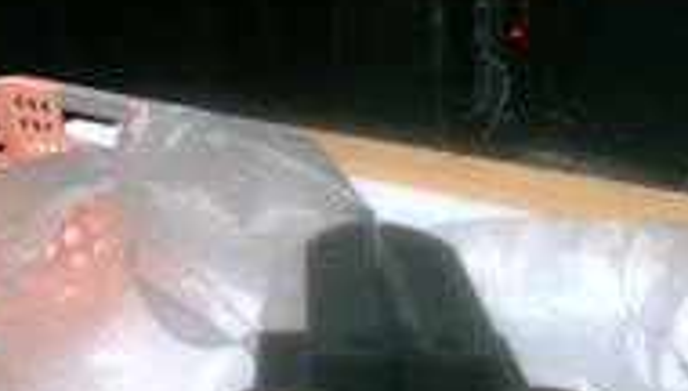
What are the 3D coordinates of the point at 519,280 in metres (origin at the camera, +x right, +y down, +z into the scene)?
(0.087, 0.043, 0.396)

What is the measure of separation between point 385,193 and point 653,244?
0.184 metres

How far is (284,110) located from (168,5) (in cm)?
33.3

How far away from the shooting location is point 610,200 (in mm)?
516

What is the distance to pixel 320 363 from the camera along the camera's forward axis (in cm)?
7.9

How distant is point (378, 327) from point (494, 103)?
2.108m

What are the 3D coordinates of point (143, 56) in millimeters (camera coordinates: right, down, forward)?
(-403, -276, 1587)

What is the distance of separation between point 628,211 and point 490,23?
1.714 meters

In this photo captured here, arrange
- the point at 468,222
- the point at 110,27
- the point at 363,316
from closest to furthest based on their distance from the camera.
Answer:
the point at 363,316 < the point at 468,222 < the point at 110,27

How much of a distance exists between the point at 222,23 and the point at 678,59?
104.6 cm

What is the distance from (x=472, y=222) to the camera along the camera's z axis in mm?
454

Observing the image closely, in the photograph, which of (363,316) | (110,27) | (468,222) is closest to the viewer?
(363,316)

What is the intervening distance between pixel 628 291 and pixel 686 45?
1644mm

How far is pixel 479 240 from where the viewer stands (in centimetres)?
43.3

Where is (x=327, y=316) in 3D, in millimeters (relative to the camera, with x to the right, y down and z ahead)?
(-2, 13, 86)

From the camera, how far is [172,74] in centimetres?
157.8

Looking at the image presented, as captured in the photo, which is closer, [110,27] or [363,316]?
[363,316]

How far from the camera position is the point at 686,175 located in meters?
1.864

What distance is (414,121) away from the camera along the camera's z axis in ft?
6.173

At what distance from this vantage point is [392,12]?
1729 mm

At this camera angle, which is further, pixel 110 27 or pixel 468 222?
pixel 110 27

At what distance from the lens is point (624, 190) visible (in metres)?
0.529
